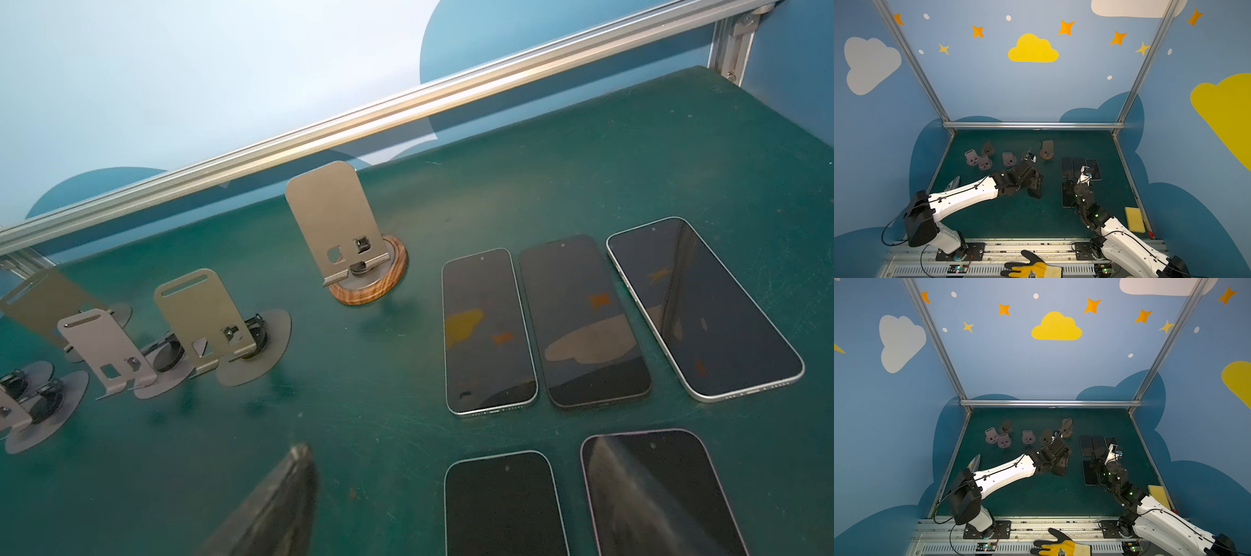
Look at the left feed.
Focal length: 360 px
Need the left-right offset of the pink-rimmed phone seen at <666, 515> wrt the fingertips. I need it in mm. Number only. Positive means right.
+41
The white-rimmed phone seen at <505, 527> is on the left or the right of the end effector?
right
What's the remaining forward stroke to the white-rimmed phone seen at <505, 527>? I need it in mm. Number only.
64
